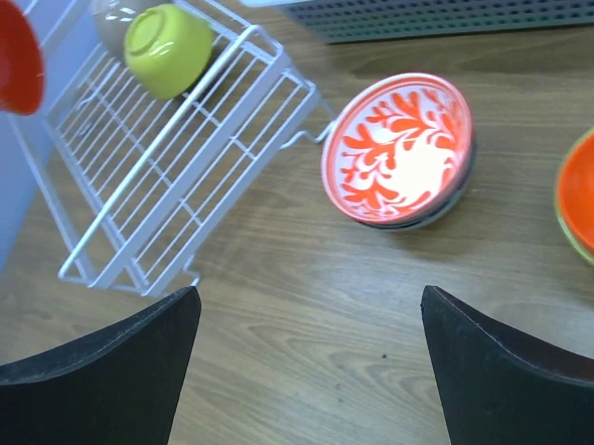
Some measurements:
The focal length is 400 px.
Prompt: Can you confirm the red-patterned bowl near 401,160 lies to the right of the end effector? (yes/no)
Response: yes

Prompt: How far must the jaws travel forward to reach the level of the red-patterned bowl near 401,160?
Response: about 178 mm

